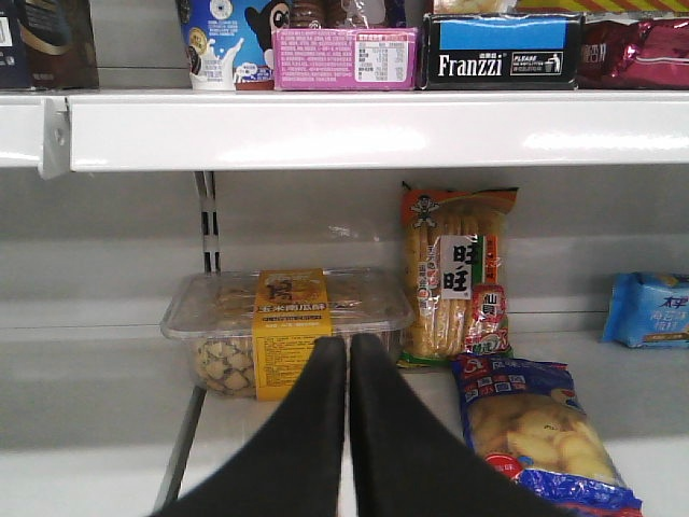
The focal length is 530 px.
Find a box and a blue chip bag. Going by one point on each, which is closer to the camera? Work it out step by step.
Box: at (209, 317), depth ~ 51.4 cm
Blue chip bag: at (649, 304), depth ~ 61.5 cm
Compare the depths: 51.4 < 61.5
Closer: box
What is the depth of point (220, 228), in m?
0.626
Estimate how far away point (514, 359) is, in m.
0.543
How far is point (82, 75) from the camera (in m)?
0.402
